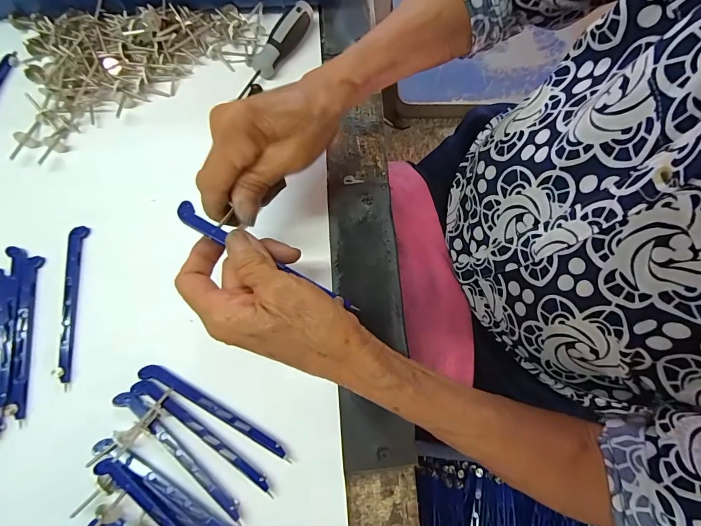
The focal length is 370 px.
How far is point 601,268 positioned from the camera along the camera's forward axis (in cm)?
20.6

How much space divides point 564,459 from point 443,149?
13.35 inches

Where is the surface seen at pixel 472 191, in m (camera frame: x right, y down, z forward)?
(0.103, -0.061, 0.313)

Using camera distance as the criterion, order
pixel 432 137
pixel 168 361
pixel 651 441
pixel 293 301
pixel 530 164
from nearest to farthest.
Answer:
1. pixel 293 301
2. pixel 651 441
3. pixel 530 164
4. pixel 168 361
5. pixel 432 137

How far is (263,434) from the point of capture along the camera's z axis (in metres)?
0.260

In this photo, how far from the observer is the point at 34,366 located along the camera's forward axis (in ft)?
0.907

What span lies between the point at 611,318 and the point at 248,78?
0.349 m

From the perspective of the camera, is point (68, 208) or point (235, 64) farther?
point (235, 64)

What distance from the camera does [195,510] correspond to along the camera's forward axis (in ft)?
0.816

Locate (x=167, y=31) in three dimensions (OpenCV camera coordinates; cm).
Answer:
(-16.1, -20.3, 32.2)

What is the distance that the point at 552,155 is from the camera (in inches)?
9.09

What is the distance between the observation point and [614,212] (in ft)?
0.639

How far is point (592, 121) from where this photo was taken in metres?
0.203

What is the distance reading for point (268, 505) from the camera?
252mm

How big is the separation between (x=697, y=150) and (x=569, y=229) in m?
0.077

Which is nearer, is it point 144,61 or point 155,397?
point 155,397

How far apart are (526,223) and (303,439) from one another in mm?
219

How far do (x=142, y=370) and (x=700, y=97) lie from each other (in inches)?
13.98

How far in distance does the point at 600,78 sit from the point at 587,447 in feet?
0.724

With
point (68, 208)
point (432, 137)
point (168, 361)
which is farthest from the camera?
point (432, 137)

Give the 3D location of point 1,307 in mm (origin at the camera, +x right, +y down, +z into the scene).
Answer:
(-273, 35, 288)

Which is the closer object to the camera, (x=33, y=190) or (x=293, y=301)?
(x=293, y=301)

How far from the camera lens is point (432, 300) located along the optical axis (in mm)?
346
